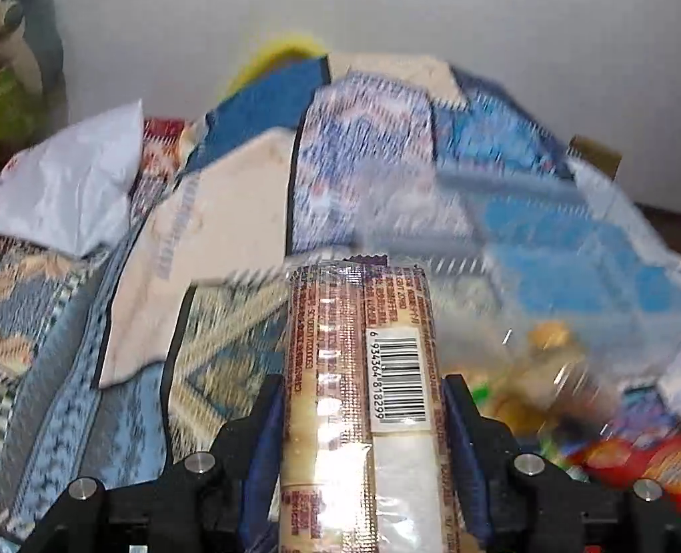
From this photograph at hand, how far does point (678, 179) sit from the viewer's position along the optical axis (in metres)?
1.520

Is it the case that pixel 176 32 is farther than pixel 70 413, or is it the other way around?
pixel 176 32

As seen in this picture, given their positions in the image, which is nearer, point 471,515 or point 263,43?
point 471,515

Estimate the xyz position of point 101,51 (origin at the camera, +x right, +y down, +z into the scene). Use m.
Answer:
(-0.874, -0.803, 1.127)

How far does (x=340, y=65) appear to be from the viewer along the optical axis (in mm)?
554

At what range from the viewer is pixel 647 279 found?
1.149 feet

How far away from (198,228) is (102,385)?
162 millimetres

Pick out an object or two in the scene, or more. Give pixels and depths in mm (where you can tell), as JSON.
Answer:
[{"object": "long clear-wrapped biscuit pack", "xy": [362, 438]}, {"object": "quilted bed", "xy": [32, 317], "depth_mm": 448}]

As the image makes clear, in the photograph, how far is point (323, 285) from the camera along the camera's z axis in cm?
12.8

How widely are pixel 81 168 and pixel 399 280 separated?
777 mm

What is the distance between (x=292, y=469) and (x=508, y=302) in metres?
0.257

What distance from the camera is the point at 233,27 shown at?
114.0cm

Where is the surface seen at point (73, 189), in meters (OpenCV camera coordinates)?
(-0.505, -0.164, 0.641)

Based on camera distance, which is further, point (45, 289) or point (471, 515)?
point (45, 289)

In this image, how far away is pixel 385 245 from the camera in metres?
0.346

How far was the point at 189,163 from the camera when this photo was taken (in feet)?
1.849

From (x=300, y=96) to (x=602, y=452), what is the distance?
0.533m

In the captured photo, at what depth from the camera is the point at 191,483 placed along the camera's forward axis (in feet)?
0.232
